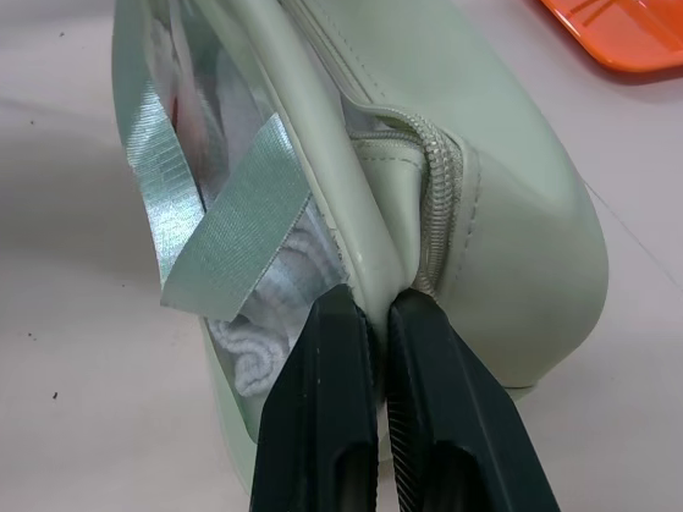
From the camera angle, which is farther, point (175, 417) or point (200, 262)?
point (175, 417)

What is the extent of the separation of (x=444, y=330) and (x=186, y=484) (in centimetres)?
16.3

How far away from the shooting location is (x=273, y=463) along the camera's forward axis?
0.198ft

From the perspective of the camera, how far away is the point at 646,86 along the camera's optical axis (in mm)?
354

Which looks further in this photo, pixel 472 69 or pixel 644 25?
pixel 644 25

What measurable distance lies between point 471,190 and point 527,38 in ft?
1.125

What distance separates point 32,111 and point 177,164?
17.4 cm

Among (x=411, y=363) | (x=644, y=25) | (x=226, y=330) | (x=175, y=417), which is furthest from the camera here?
(x=644, y=25)

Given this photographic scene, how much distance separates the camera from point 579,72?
14.06 inches

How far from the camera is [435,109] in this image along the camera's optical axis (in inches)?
4.22

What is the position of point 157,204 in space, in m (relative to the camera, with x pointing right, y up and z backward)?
(-0.074, 0.021, -0.190)

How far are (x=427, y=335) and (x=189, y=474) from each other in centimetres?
16.2

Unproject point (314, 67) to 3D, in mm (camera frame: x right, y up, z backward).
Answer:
(-6, 40, -102)

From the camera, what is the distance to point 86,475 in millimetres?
190

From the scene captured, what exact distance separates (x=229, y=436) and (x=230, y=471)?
0.044 ft

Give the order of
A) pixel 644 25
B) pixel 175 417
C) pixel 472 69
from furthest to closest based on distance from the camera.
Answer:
1. pixel 644 25
2. pixel 175 417
3. pixel 472 69

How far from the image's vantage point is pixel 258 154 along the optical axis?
0.344 feet

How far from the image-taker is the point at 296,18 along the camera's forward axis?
0.120 meters

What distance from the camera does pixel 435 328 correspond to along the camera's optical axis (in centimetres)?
7.4

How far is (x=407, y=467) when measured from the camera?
0.229 feet

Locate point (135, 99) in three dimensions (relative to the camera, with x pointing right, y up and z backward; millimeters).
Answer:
(-91, 69, -208)

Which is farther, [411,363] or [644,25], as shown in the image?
[644,25]

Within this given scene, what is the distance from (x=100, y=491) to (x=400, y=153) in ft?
0.596
